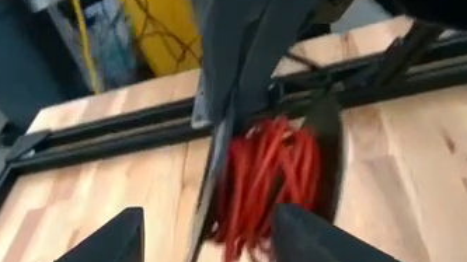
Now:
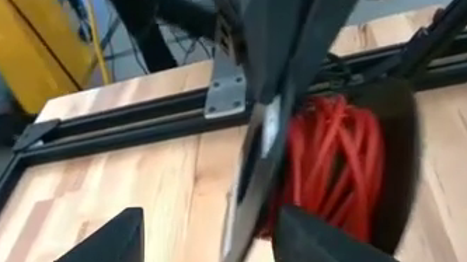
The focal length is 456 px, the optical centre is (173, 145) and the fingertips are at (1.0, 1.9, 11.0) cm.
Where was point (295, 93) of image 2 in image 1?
[235, 117]
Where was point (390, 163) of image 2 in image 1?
[323, 177]
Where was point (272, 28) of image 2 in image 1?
[217, 59]
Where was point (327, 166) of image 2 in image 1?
[268, 181]
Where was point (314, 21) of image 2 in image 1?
[256, 51]
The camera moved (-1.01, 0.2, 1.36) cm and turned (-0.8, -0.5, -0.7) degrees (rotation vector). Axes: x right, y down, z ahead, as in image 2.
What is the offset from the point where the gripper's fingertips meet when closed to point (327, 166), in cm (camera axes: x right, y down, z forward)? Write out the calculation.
In image 1: (268, 181)
Lens distortion: small
Corrected for the turn = (268, 181) rotated by (0.8, 0.5, 0.7) degrees = (272, 176)
Parallax in x = 272 - 327 = -55 px
Pixels from centre = 272 - 173 = 99 px
Depth = (focal length · move right - pixels from centre · move ahead) / parallax = (456 · (-1.01) - 99 · 1.36) / (-55) = (-460.56 - 134.64) / (-55) = -595.2 / (-55) = 10.8 cm
Right of the camera = (x - centre x) · depth / focal length = (327 - 173) · 10.8 / 456 = 3.6 cm
Down from the camera = (y - centre y) · depth / focal length = (166 - 145) · 10.8 / 456 = 0.5 cm
From the fingertips = (right, down, depth) - fingertips = (3.6, 0.5, 10.8) - (1.0, 1.9, 11.0) = (2.6, -1.4, -0.2) cm
If I closed now, would that point be between the fingertips? maybe
